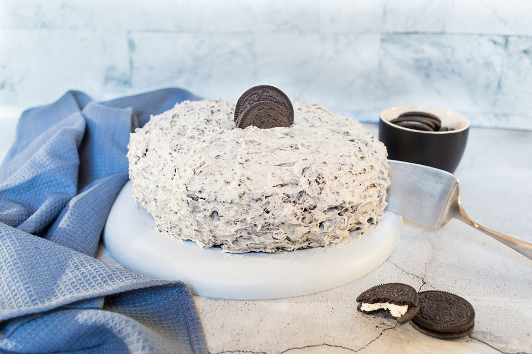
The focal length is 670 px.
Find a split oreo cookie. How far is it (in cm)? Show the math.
Location: (390, 301)
Edge pixels: (356, 298), (419, 303)
Size in pixels = √((419 - 356)² + (303 - 298)²) = 63 px
True size ≈ 4.4 cm
Depth = focal length × true size / size in pixels = 670 × 4.4 / 63 = 46.8 cm
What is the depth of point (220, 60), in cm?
88.1
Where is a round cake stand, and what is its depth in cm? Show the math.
Location: (241, 267)
Edge pixels: (106, 247), (387, 258)
Size in pixels = √((387 - 106)² + (258 - 247)²) = 281 px
True size ≈ 21.5 cm
Depth = focal length × true size / size in pixels = 670 × 21.5 / 281 = 51.3 cm
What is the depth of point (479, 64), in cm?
82.8
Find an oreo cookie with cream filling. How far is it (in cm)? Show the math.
Location: (444, 315)
Edge pixels: (419, 310), (474, 321)
Size in pixels = √((474 - 419)² + (321 - 310)²) = 56 px
True size ≈ 3.9 cm
Depth = focal length × true size / size in pixels = 670 × 3.9 / 56 = 46.7 cm
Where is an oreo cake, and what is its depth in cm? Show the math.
Location: (258, 177)
Edge pixels: (129, 168), (387, 186)
Size in pixels = √((387 - 129)² + (186 - 168)²) = 259 px
True size ≈ 19.6 cm
Depth = focal length × true size / size in pixels = 670 × 19.6 / 259 = 50.7 cm
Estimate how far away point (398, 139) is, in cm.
63.4
